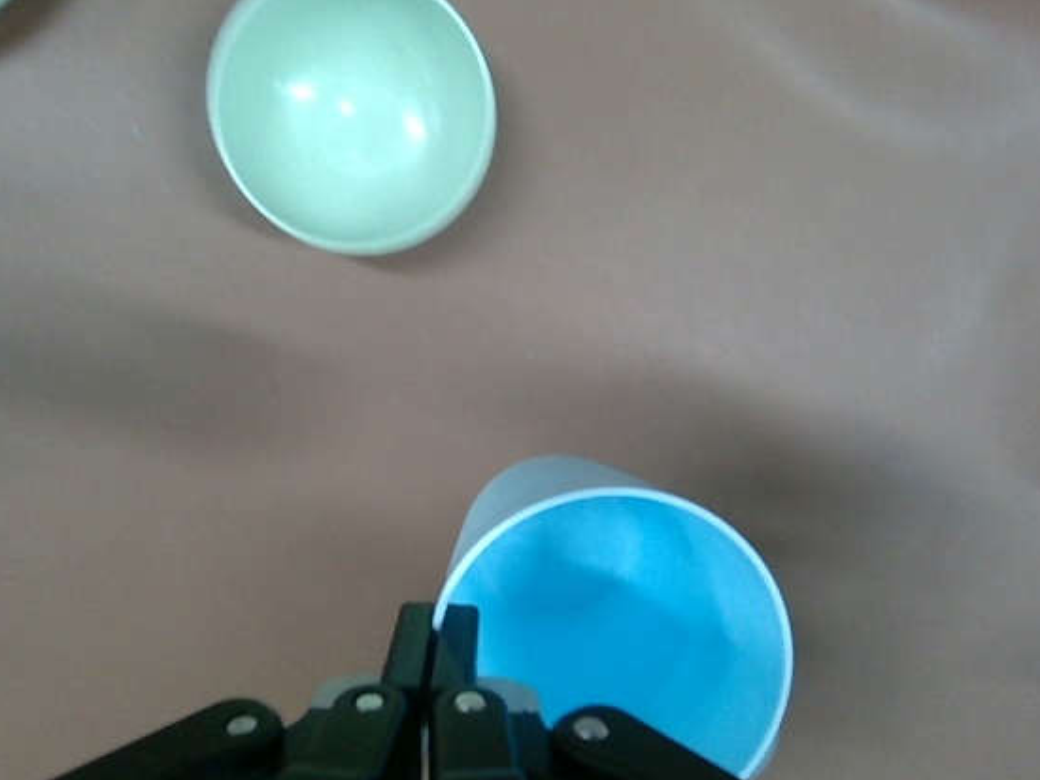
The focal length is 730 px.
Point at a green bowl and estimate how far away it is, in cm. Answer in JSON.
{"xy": [350, 78], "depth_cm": 38.8}
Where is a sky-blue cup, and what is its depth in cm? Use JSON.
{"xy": [621, 597], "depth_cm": 21.7}
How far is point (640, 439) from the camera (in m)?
0.460
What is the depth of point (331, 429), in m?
0.430
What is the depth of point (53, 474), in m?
0.412
